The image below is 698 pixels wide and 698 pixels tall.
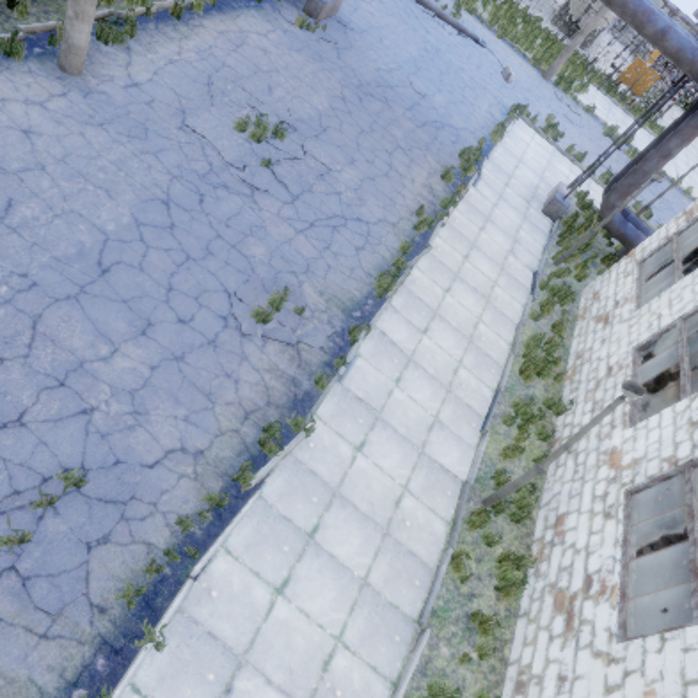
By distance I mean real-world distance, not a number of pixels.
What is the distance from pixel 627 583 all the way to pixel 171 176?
10.3 metres

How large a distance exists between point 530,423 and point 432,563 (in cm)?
444

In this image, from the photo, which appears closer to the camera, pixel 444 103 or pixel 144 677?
pixel 144 677

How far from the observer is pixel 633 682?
22.0 ft

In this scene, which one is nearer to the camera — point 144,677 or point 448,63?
point 144,677

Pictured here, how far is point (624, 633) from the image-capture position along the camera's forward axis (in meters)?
7.46

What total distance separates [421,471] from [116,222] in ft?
22.3

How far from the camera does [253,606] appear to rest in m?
6.76

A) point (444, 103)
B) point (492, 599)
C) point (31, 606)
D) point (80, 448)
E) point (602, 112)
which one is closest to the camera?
point (31, 606)

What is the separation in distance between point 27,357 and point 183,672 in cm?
449

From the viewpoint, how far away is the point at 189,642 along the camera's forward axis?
19.9 feet

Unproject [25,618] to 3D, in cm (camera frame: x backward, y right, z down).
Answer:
(-524, -340, 284)

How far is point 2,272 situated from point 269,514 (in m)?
5.15

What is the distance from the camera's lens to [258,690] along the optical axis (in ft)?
20.2

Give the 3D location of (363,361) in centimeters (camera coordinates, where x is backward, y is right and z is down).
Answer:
(-1093, 20, 29)

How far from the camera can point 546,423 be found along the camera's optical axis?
1314cm

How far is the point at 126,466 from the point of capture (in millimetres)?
6901

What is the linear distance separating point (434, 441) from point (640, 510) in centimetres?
450

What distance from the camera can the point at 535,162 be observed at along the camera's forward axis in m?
23.8

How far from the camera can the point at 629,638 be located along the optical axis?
7.31 m

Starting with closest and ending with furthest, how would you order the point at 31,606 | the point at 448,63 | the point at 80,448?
the point at 31,606 < the point at 80,448 < the point at 448,63

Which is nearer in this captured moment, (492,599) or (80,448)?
(80,448)

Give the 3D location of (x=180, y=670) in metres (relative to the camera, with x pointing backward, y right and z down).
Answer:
(-5.81, -1.90, 3.63)
